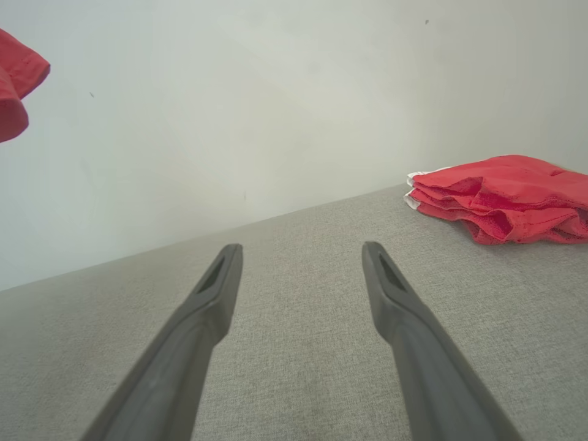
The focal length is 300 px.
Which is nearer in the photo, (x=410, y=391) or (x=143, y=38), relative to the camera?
(x=410, y=391)

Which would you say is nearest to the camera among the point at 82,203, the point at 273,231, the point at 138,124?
the point at 273,231

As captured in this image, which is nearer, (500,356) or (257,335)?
(500,356)

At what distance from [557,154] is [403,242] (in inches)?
19.74

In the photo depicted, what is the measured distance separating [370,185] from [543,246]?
373 mm

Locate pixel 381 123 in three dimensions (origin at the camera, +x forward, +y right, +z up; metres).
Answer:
(0.545, 0.160, 0.175)

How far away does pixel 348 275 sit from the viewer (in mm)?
269

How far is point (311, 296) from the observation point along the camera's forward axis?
0.849 feet

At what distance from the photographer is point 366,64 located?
510 mm

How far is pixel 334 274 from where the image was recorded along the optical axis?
10.87 inches

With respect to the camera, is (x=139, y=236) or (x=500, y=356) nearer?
(x=500, y=356)

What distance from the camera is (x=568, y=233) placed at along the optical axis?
0.733 feet

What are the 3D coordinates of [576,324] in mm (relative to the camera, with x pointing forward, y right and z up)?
(170, 181, -66)

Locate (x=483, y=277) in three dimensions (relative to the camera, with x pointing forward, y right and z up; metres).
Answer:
(0.224, 0.151, -0.045)

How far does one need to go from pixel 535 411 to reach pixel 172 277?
0.350 m

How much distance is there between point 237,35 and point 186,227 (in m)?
0.365

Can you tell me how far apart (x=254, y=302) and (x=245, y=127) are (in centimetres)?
37.7

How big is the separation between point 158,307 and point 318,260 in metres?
0.171

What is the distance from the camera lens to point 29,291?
18.28 inches

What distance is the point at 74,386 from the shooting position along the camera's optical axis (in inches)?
9.56

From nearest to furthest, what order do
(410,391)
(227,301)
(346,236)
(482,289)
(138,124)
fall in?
(410,391)
(227,301)
(482,289)
(346,236)
(138,124)

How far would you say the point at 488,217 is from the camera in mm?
242

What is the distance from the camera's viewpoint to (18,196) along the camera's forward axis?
0.623 meters
